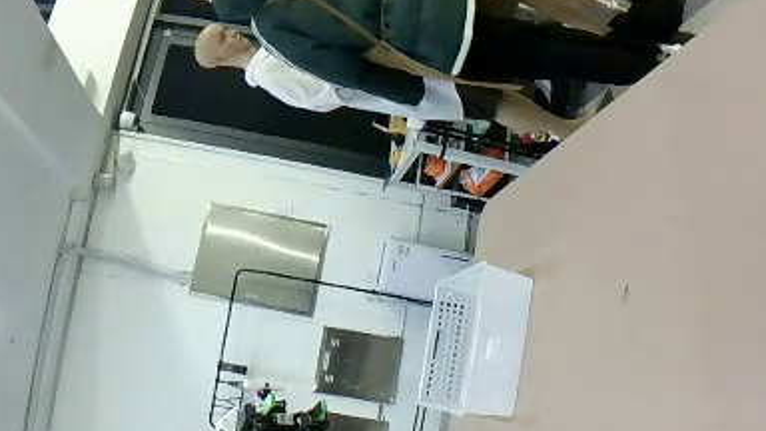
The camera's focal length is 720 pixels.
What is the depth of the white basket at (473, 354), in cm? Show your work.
True span ≈ 19.7 cm
Edge pixels: (465, 411), (487, 263)
Span in pixels = sqrt((487 - 465)^2 + (411 - 263)^2) = 150 px
Depth = focal length * true span / span in pixels = 720 * 19.7 / 150 = 94.6 cm
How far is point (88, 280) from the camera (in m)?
4.14
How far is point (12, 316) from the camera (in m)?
3.35
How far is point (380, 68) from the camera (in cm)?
214.9
